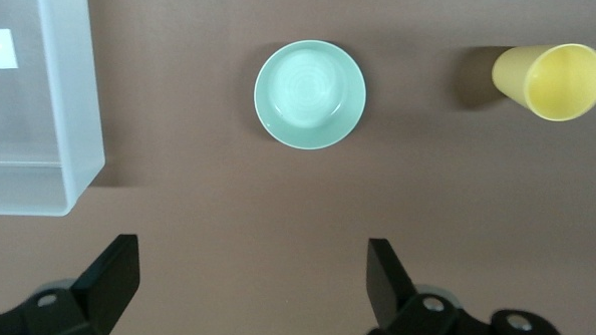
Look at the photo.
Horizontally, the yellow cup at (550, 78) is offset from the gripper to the right.
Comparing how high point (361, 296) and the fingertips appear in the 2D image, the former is lower.
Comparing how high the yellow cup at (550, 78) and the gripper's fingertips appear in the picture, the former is higher.
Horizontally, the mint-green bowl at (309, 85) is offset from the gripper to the right.
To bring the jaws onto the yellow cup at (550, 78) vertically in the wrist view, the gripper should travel 3.0 inches up.
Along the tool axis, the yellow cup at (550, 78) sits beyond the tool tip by 10.2 inches.
